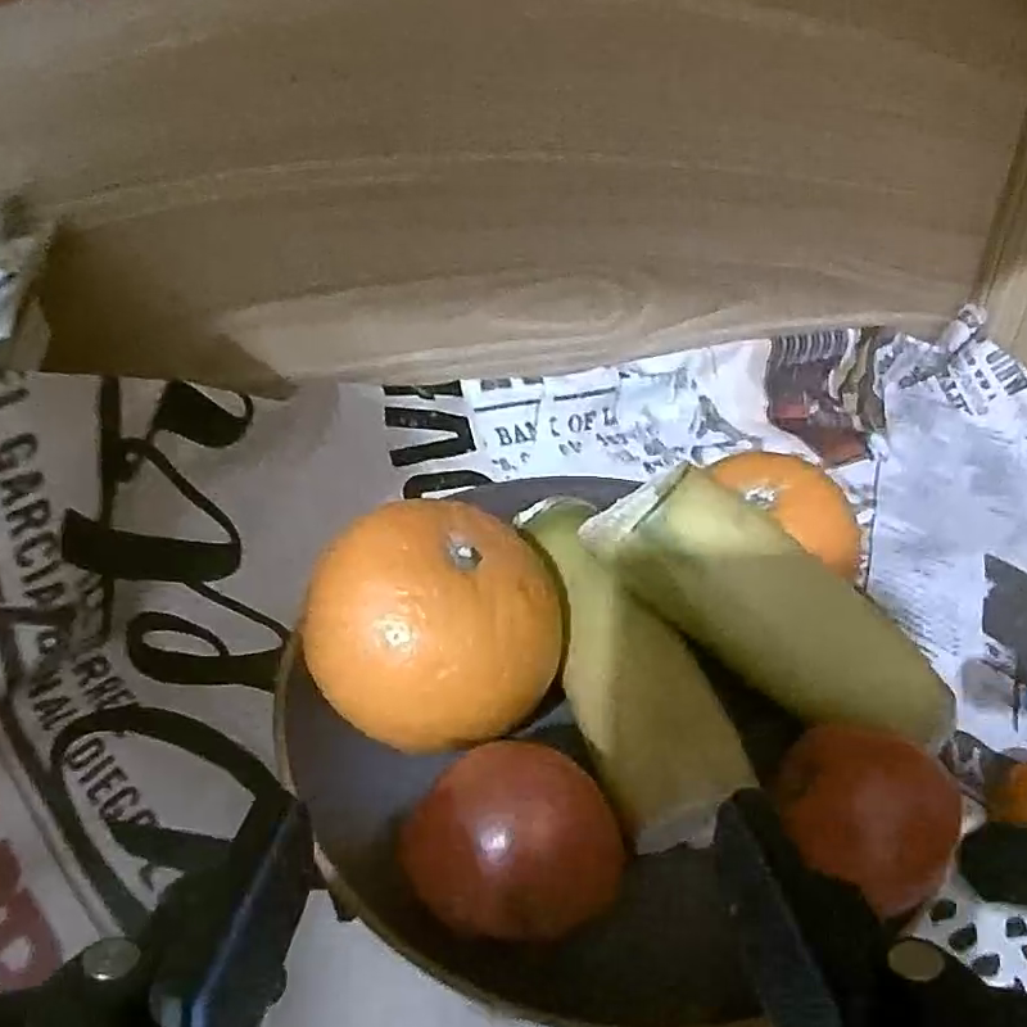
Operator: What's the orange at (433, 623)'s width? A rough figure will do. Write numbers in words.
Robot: six centimetres
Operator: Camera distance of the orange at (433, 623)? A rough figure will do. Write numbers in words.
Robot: eighteen centimetres
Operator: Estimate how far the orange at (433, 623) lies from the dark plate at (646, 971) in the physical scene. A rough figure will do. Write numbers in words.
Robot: nine centimetres
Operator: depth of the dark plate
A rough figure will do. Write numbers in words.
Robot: sixteen centimetres
